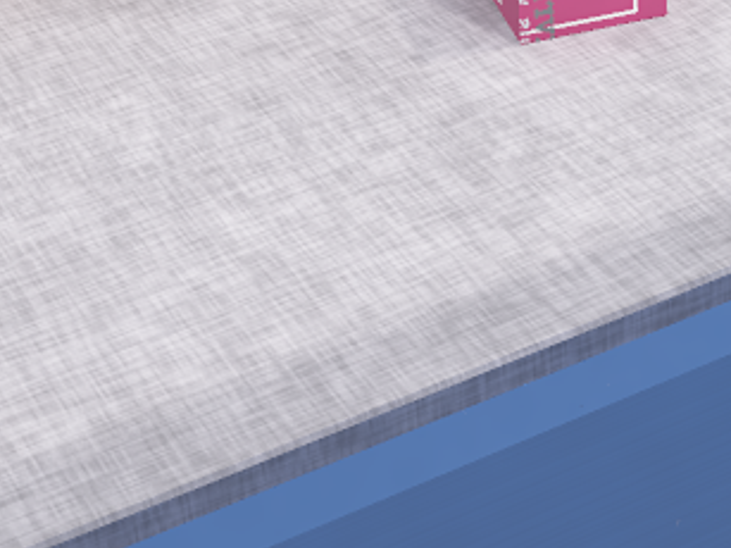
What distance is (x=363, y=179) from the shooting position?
34.54 inches

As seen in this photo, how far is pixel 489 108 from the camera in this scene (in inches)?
35.90

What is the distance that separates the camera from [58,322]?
819 mm

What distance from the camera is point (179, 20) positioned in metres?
0.991
